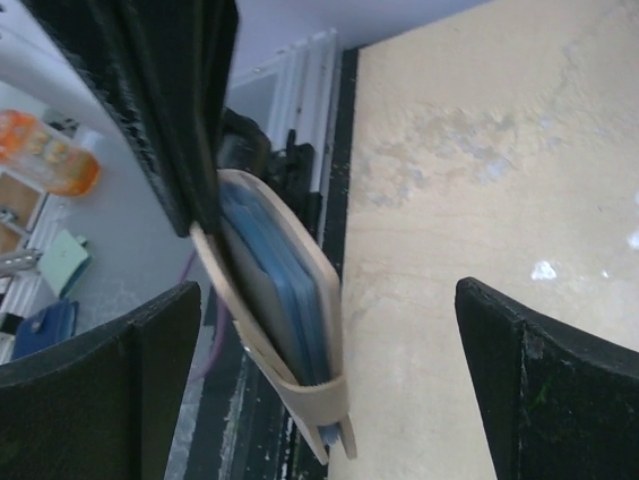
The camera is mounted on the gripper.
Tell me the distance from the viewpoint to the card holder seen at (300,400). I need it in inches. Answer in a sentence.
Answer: The range from the camera to the card holder seen at (300,400) is 5.6 in.
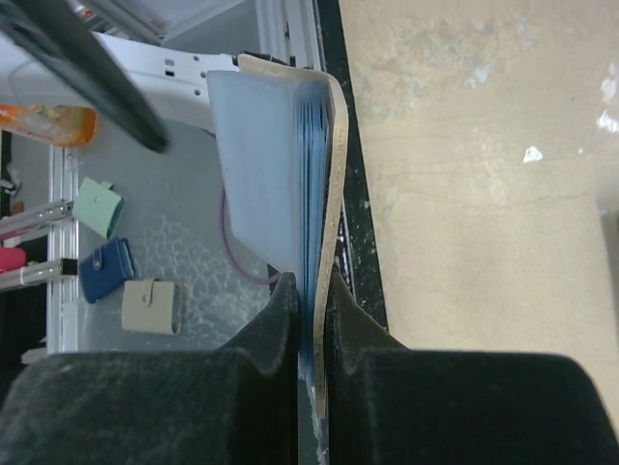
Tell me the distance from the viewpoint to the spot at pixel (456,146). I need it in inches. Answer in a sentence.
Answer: The range from the camera to the spot at pixel (456,146) is 16.7 in.
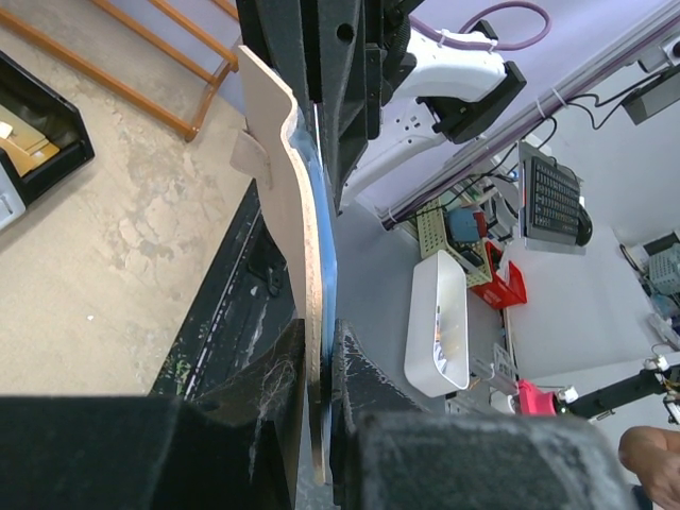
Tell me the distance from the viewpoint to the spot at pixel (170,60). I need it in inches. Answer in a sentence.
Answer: The range from the camera to the spot at pixel (170,60) is 29.9 in.
